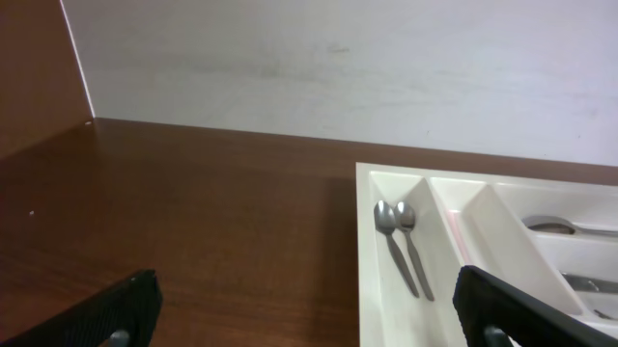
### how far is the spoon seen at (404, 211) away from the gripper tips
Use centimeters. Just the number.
33.1

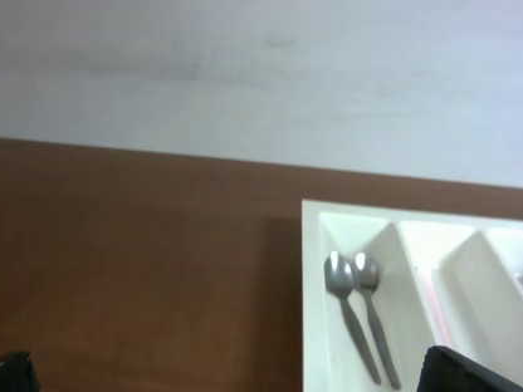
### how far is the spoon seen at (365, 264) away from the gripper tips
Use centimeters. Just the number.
33.4

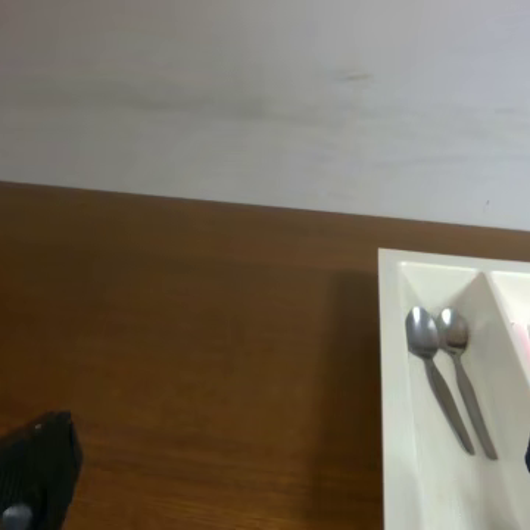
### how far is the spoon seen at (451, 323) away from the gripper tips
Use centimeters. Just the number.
33.1

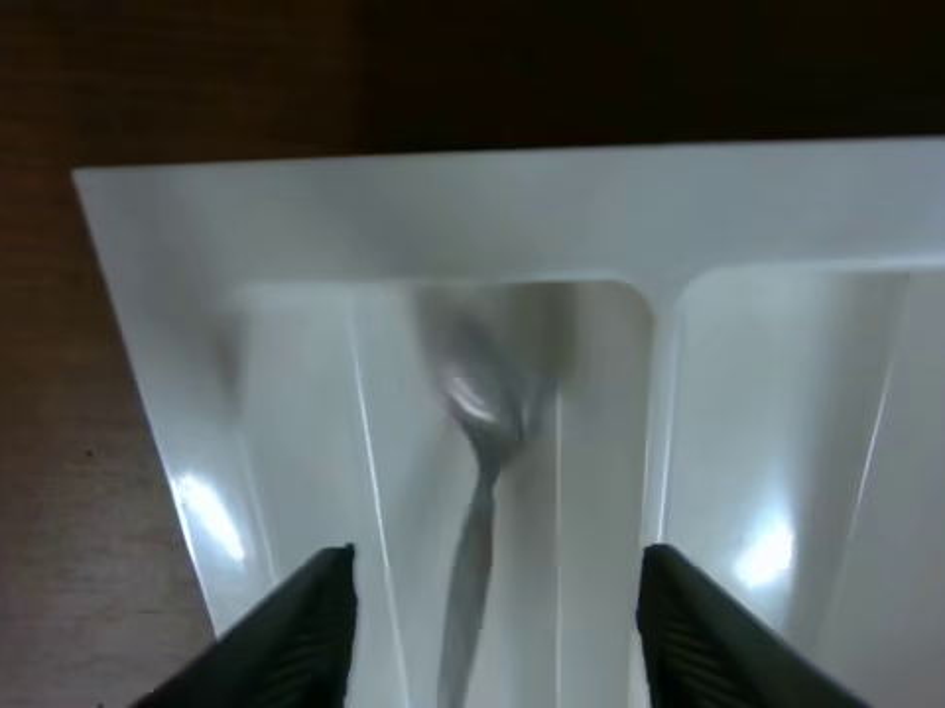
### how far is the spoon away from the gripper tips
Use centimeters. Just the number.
7.6

